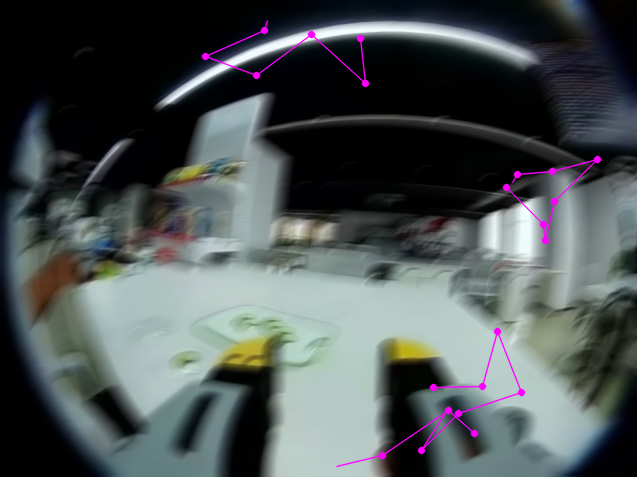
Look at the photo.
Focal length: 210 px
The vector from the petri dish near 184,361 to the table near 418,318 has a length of 0.61 m.
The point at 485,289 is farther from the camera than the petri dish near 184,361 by 1.82 m.
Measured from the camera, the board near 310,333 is 0.44 m away.
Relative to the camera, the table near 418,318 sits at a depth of 0.58 m.
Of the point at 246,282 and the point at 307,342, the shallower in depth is the point at 307,342.
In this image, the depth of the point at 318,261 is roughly 1.35 m.
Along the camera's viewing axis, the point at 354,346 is 0.40 m out.
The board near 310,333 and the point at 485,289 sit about 2.57 m from each other.
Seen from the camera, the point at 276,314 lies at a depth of 0.54 m.
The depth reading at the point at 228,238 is 1.31 m.
